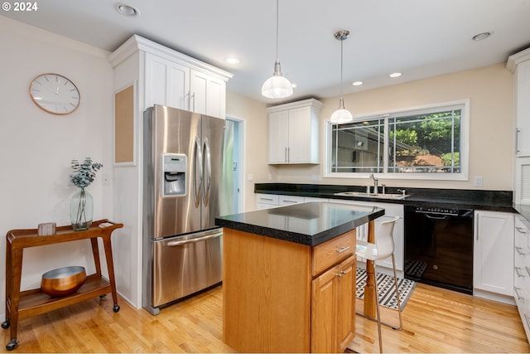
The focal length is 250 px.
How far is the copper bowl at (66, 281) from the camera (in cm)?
207.4
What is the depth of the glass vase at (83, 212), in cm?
222.5
